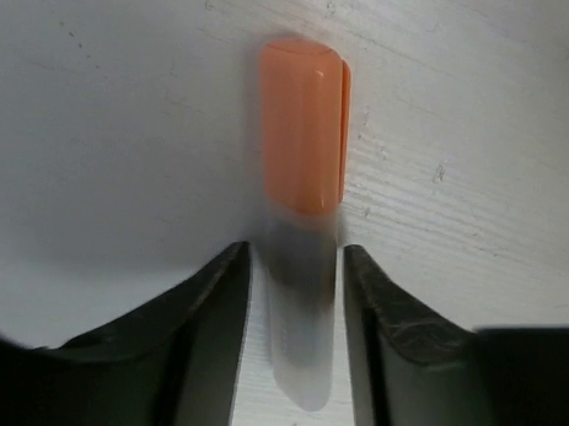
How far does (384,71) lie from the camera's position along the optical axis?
0.13m

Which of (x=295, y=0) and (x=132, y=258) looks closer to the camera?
(x=295, y=0)

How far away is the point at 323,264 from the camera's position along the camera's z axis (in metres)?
0.15

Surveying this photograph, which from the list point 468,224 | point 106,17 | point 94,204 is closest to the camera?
point 106,17

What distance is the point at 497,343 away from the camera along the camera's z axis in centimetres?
3.4

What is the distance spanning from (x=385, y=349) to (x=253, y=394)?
123 mm

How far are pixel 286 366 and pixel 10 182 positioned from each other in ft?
0.34

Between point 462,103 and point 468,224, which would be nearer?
point 462,103

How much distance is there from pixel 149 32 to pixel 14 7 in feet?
0.10

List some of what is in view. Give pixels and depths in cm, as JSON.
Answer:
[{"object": "orange-capped marker", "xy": [304, 141], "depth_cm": 12.0}]

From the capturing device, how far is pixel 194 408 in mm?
89

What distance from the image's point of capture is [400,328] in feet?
0.27

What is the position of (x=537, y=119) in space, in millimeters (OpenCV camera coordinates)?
(78, -29, 144)

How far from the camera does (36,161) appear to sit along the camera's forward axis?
12.8cm

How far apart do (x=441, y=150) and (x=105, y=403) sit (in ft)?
0.39

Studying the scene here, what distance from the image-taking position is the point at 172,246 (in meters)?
0.15

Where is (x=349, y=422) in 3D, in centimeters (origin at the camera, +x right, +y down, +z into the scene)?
(2.7, 8.6, 19.8)

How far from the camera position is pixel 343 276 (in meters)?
0.15
